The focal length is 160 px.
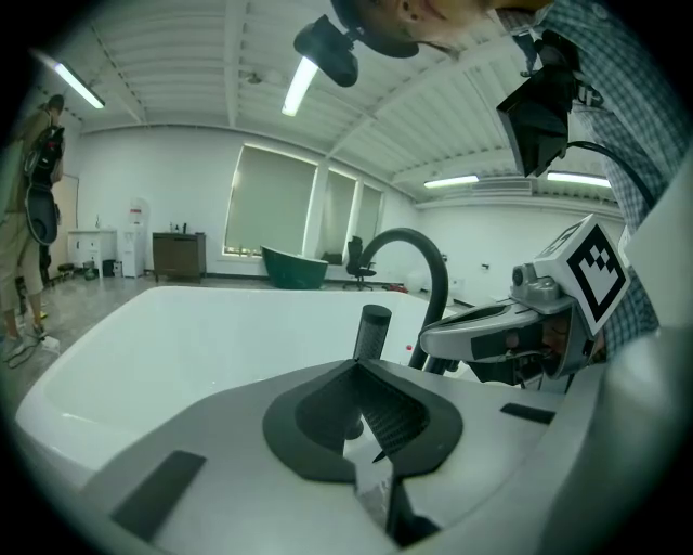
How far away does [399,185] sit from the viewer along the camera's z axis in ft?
12.70

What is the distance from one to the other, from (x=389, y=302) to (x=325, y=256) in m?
2.71

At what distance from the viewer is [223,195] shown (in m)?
2.33

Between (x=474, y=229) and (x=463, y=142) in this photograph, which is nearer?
(x=463, y=142)

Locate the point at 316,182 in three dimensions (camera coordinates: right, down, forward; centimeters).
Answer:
(-73.2, -197.9, 319.9)

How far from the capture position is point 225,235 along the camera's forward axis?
258.3 centimetres

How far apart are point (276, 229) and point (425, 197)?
4.15 m

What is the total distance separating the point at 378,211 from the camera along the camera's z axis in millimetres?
4106

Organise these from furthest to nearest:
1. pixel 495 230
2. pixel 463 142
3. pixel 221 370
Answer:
pixel 495 230
pixel 463 142
pixel 221 370

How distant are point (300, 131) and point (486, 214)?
439.6 cm

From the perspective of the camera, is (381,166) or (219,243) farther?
(381,166)

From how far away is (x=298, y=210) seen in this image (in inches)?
126.44

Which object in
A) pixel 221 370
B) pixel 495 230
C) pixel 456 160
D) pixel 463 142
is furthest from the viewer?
pixel 495 230

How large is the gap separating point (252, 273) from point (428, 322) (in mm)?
3334

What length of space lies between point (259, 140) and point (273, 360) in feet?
12.22

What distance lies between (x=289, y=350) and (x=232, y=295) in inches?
15.51

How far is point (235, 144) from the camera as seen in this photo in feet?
7.07

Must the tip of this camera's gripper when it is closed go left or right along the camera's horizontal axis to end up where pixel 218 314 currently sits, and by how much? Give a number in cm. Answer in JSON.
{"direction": "left", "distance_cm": 57.0}

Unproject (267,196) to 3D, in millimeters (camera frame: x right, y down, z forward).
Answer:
(-1628, -1533, 2831)

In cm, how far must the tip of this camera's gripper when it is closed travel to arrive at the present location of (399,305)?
112.6

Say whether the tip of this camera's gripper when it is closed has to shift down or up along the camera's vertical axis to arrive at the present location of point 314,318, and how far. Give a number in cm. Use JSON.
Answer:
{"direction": "down", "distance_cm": 17.8}

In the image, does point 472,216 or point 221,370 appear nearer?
point 221,370

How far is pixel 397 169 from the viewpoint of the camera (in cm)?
337.7

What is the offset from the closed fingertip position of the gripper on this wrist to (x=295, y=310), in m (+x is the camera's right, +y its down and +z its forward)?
(-0.285, 0.126, 0.666)

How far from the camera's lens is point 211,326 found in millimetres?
550

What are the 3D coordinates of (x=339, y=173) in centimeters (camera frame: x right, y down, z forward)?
(-26.1, -232.3, 341.0)

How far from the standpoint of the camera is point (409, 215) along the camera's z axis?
4.56 metres
